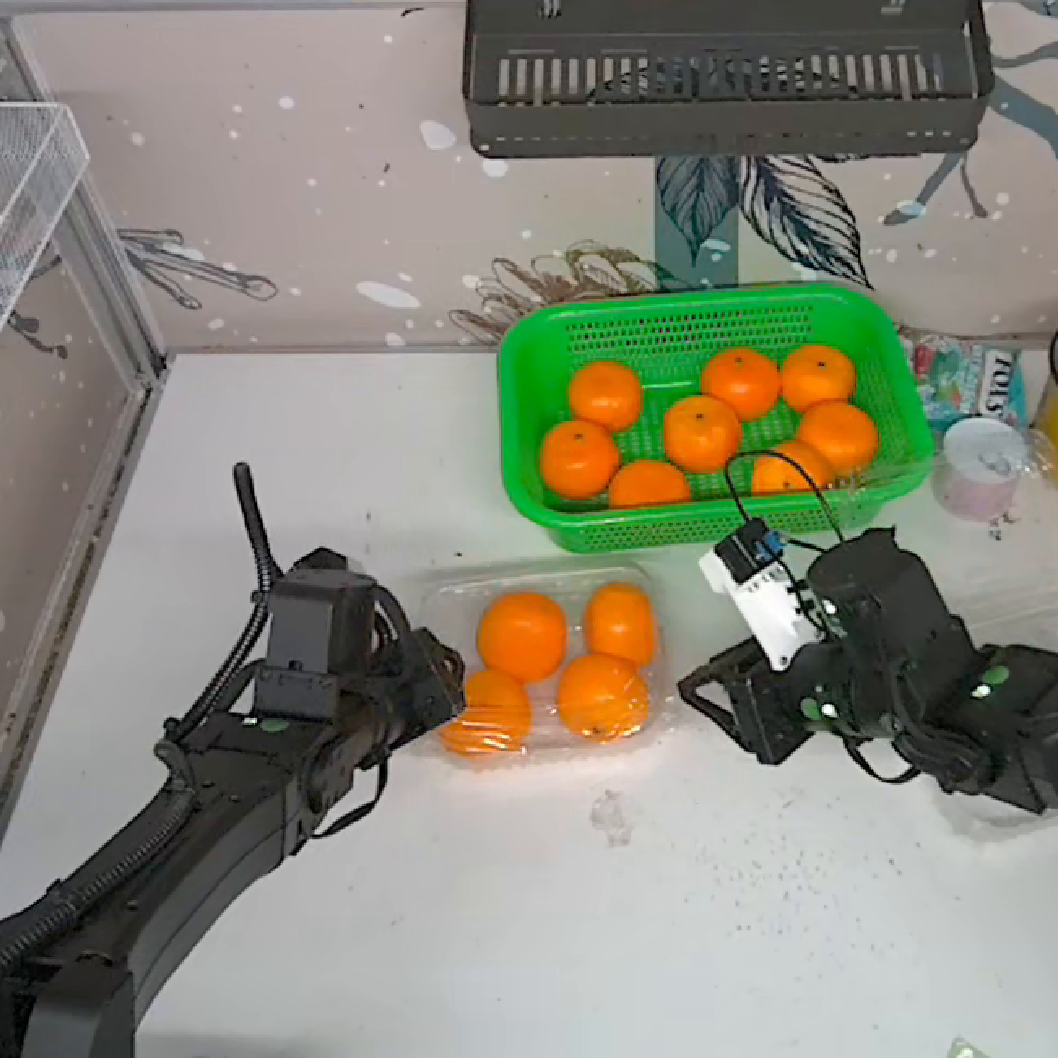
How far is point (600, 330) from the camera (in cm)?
115.0
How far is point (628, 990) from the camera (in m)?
0.83
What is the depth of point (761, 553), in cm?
75.5
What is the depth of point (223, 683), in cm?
69.2
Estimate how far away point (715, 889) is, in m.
0.88
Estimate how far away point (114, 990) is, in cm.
43.9
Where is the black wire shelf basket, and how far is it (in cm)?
(566, 69), 107.8 cm
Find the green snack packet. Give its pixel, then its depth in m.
(966, 376), 1.160 m
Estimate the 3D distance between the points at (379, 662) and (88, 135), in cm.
60.4
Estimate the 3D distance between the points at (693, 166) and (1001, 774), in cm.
67.4
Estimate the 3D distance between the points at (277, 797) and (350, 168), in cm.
67.7
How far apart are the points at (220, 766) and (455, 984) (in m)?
0.33
